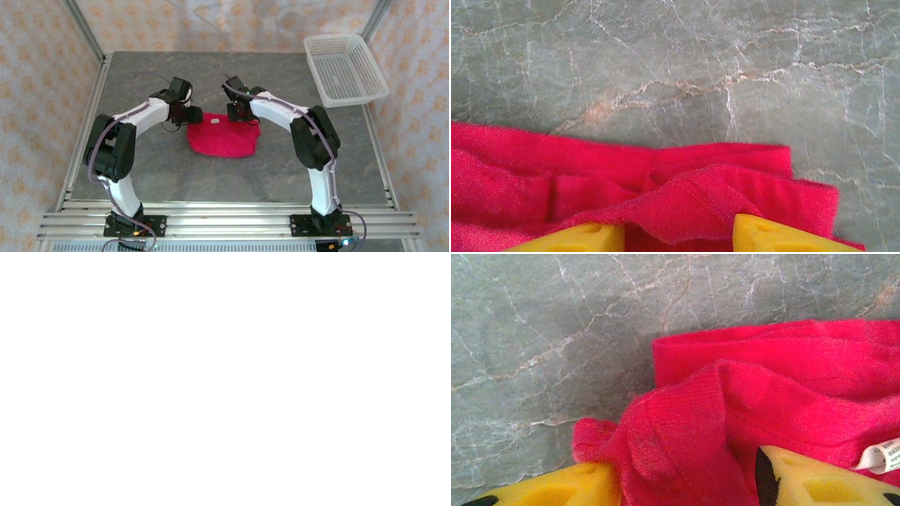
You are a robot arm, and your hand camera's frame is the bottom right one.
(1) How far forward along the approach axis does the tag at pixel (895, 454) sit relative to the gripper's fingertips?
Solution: 9 millimeters ahead.
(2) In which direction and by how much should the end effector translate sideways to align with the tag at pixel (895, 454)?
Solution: Something like 74 millimeters to the right.
